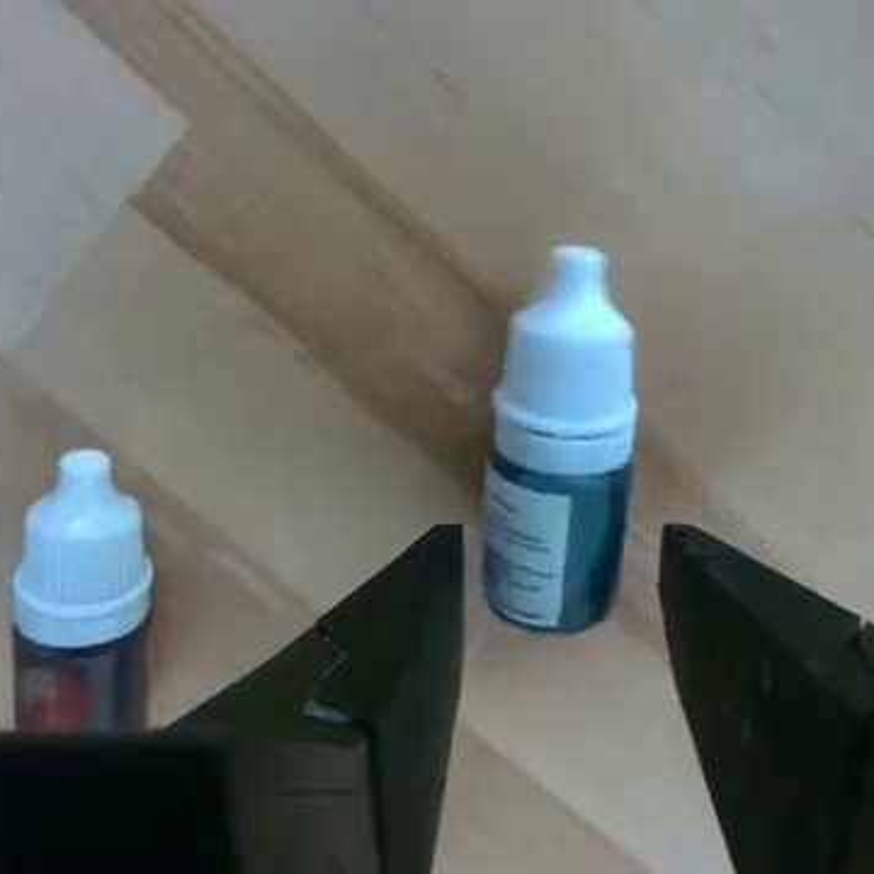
> Please report the distance between the lens and the white-capped bottle at (x=559, y=450). In centimeters, please. No need to be exact. Number only.
9
> To line the tool tip up with the white-capped bottle at (x=559, y=450), do you move up or down in the image?
up
